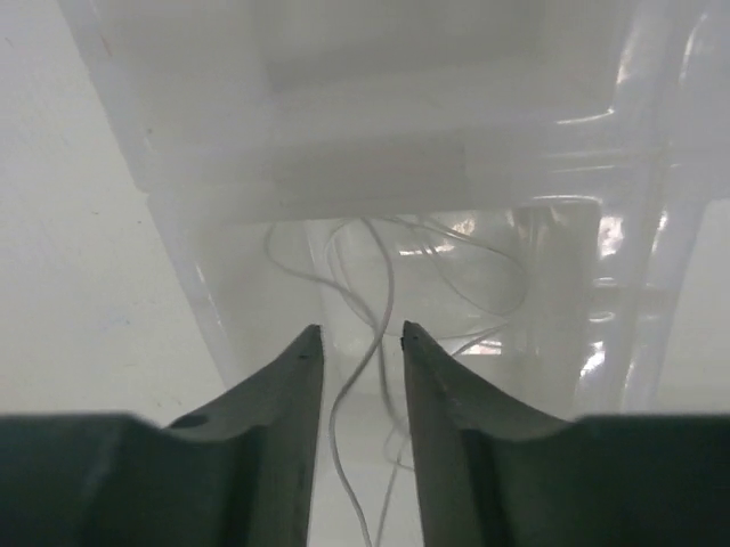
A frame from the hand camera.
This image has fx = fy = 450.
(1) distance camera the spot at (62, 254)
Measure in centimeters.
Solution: 25.6 centimeters.
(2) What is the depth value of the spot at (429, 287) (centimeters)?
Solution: 20.9 centimeters.
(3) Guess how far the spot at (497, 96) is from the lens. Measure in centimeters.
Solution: 15.8 centimeters.
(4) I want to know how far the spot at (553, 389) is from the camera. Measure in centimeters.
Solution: 21.1 centimeters.
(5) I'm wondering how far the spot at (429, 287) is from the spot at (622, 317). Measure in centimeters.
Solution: 8.5 centimeters.
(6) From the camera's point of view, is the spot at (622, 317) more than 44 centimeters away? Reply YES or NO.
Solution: NO.
